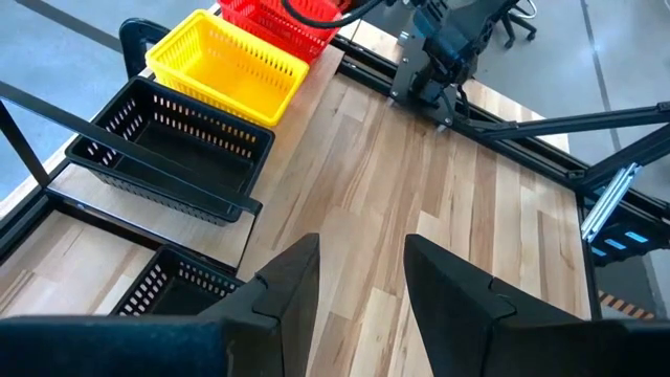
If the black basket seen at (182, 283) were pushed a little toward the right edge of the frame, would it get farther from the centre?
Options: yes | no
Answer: no
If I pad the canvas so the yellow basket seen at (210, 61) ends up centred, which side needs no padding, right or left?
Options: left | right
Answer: right
